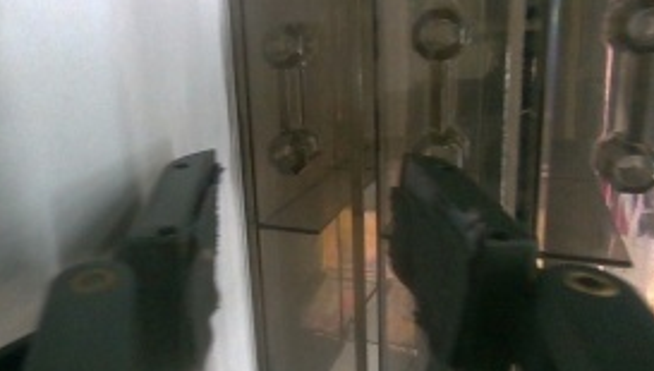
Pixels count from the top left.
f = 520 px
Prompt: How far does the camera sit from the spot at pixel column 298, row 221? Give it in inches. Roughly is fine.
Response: 5 in

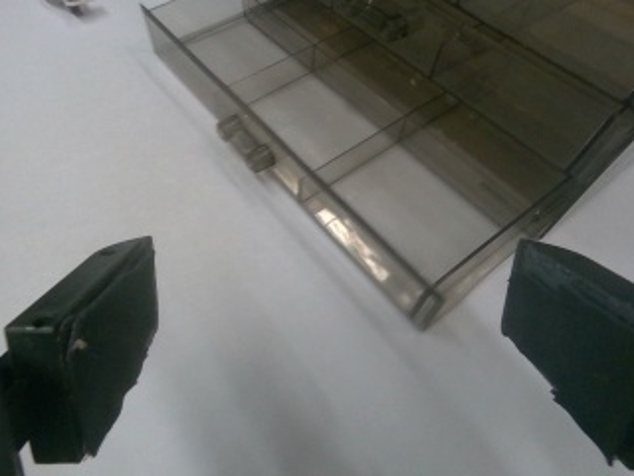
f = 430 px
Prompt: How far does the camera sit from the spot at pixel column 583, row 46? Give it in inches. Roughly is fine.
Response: 6 in

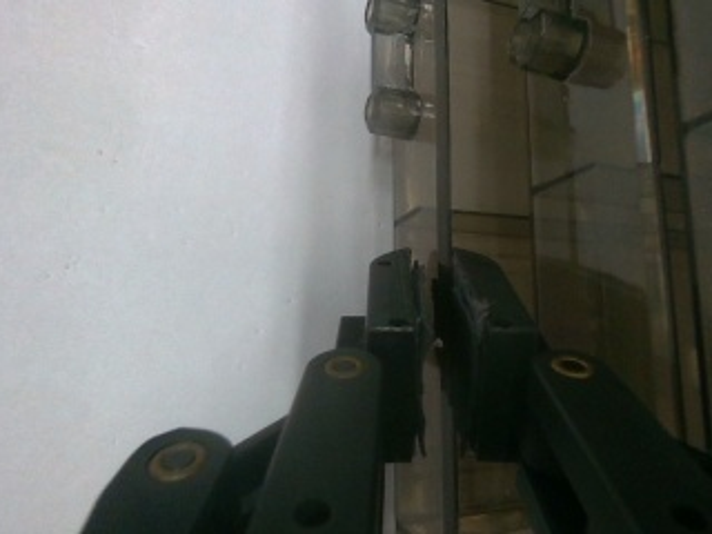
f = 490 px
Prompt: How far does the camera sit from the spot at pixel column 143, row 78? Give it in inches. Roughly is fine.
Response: 5 in

